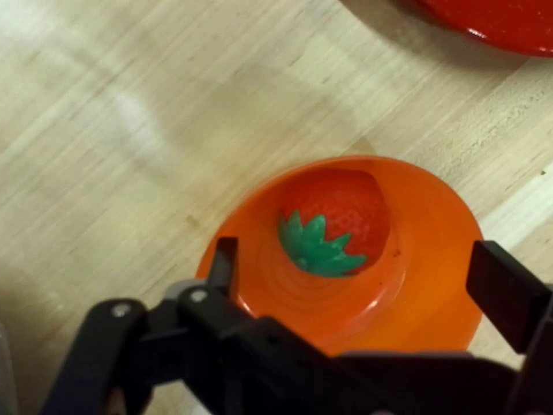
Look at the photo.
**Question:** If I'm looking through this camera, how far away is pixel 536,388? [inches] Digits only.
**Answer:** 2.9

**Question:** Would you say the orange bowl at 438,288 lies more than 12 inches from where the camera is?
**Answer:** No

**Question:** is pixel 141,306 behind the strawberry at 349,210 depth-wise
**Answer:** No

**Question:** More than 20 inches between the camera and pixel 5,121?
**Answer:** No

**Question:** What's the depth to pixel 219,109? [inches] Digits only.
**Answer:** 7.1

